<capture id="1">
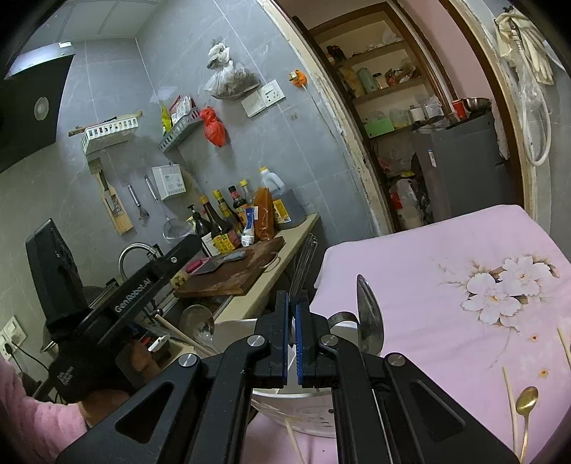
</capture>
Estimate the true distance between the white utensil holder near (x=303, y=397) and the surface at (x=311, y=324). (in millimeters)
Estimated: 60 mm.
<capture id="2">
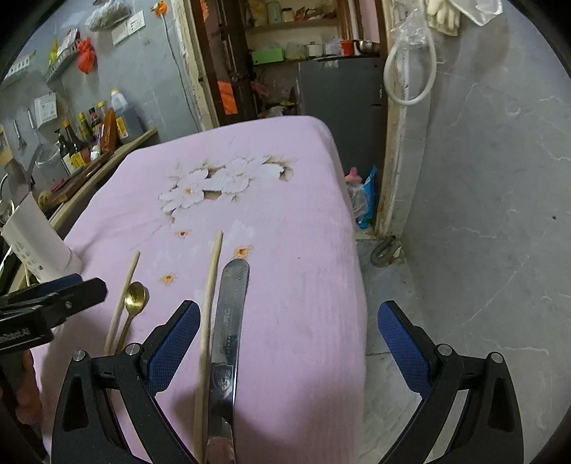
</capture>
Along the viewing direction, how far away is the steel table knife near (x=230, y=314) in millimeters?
I'd say 132 mm.
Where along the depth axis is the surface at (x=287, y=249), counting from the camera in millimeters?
Its depth is about 166 mm.
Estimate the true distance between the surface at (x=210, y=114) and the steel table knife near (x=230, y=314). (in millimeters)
812 mm
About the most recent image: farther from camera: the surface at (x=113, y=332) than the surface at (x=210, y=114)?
no
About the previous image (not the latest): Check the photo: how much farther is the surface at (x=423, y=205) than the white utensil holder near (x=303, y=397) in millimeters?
Roughly 1375 mm.
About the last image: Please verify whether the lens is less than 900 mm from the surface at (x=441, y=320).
yes
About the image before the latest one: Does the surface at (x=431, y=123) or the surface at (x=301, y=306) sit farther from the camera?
The more distant is the surface at (x=431, y=123).
